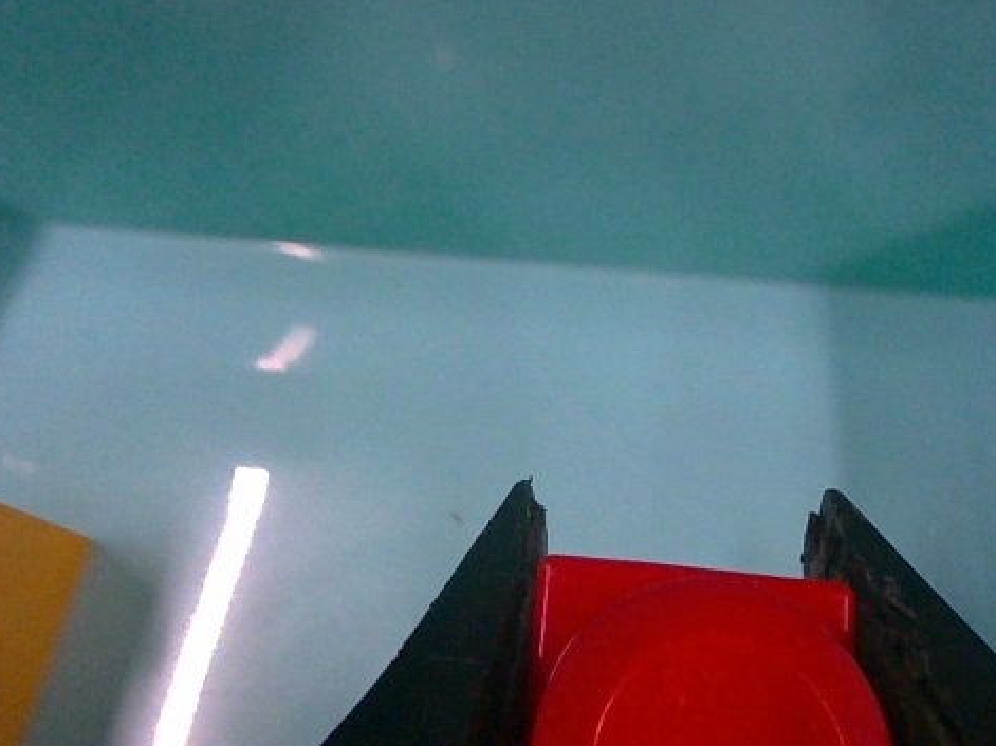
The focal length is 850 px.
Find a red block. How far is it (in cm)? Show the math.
Pixel: (709, 704)
Opposite edges: (531, 681), (865, 681)
Apparent size = 865 - 531 = 334 px
Actual size: about 2.8 cm
Distance from the camera = focal length * actual size / apparent size = 850 * 2.8 / 334 = 7.1 cm
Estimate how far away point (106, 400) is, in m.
0.18
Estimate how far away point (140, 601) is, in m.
0.16
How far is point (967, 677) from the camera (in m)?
0.07
